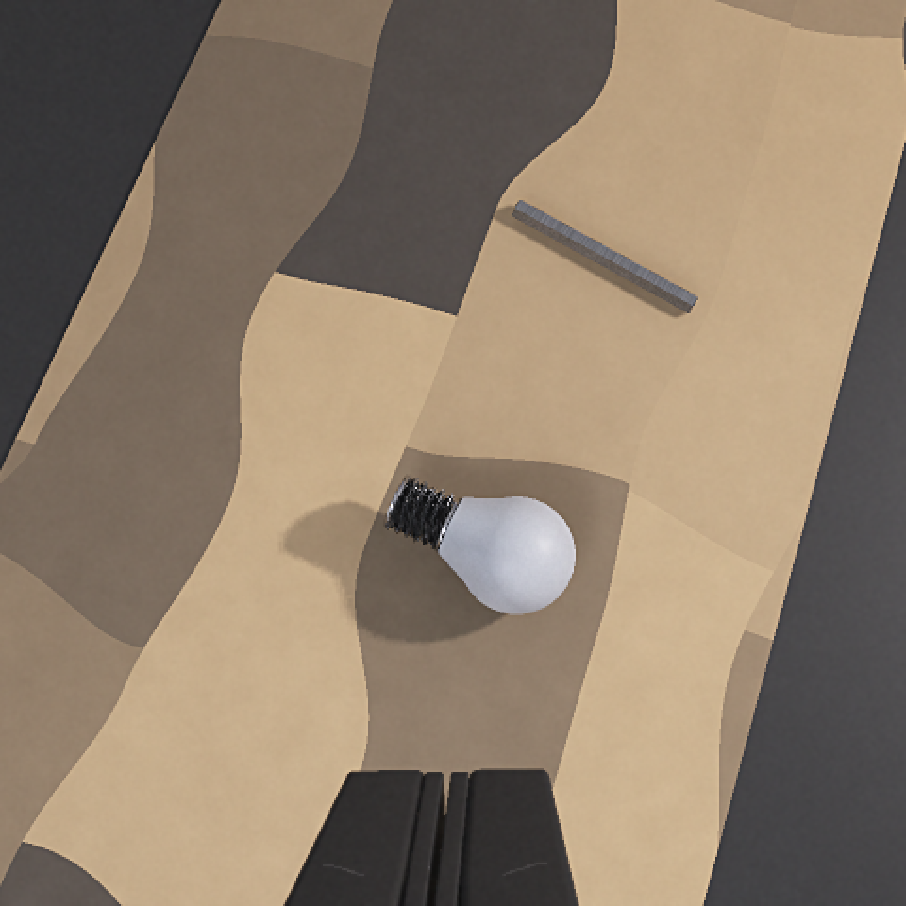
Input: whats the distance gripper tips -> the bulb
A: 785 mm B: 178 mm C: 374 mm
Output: B: 178 mm
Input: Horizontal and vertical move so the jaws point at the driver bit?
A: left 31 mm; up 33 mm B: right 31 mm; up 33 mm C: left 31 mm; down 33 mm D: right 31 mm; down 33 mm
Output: B: right 31 mm; up 33 mm
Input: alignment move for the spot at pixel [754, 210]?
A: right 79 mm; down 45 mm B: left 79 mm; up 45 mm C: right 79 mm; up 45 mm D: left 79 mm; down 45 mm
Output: C: right 79 mm; up 45 mm
